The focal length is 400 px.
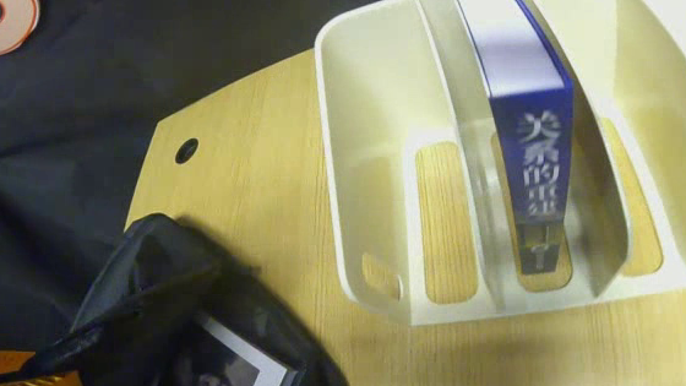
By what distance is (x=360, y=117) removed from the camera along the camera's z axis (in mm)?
322

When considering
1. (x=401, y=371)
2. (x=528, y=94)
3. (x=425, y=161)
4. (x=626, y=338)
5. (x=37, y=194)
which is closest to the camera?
(x=528, y=94)

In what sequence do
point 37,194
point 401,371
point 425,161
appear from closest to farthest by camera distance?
point 401,371 → point 425,161 → point 37,194

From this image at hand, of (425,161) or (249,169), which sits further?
(249,169)

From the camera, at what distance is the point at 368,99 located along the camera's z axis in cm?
34.3

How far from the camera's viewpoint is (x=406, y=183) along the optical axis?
1.284ft

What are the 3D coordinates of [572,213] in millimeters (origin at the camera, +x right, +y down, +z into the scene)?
(193, 13, 294)

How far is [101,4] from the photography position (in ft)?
1.395

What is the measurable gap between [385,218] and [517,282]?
0.408 feet

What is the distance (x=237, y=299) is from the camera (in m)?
0.392

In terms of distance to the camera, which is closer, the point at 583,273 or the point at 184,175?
the point at 583,273

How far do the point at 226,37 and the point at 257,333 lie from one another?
48.5 centimetres

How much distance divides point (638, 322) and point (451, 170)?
0.234 meters

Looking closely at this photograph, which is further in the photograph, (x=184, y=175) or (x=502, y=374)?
(x=184, y=175)

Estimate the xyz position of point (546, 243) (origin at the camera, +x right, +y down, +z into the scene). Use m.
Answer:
(0.128, 0.032, 0.223)

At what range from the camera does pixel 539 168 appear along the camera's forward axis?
0.153m

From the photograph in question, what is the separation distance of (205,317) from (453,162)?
12.39 inches

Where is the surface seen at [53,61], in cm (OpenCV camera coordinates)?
(-49.4, -28.6, 51.1)

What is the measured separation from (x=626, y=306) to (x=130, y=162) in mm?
1006

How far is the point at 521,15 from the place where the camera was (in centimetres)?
13.9

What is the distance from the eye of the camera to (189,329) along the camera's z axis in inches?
15.12

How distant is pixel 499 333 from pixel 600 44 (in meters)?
0.297

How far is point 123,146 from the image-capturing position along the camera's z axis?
81.9 cm
